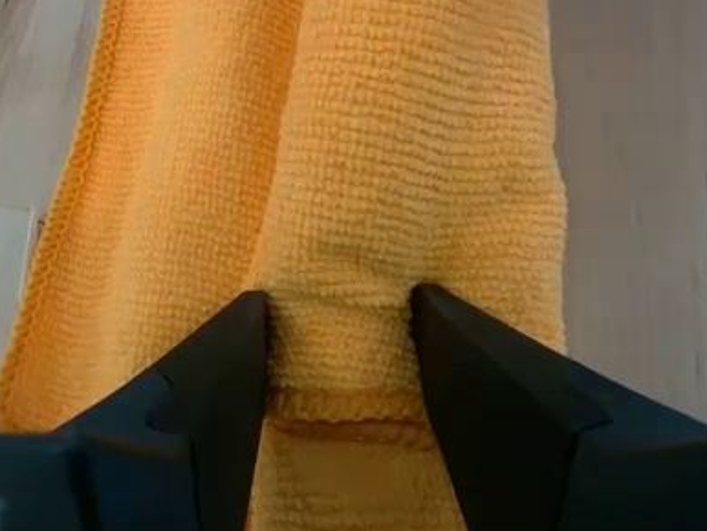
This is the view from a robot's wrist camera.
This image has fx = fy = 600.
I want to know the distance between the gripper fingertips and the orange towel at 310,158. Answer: 1 in
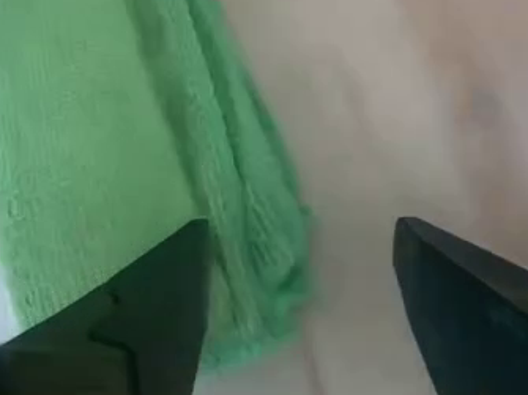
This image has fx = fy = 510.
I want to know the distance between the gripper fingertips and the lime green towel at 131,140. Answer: 2 in
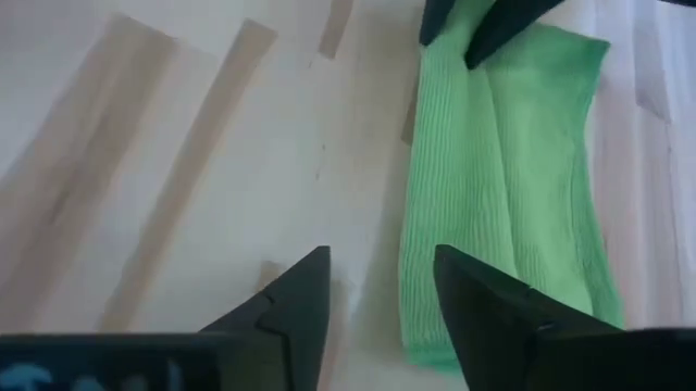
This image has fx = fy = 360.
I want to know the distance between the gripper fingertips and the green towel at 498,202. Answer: 4 in
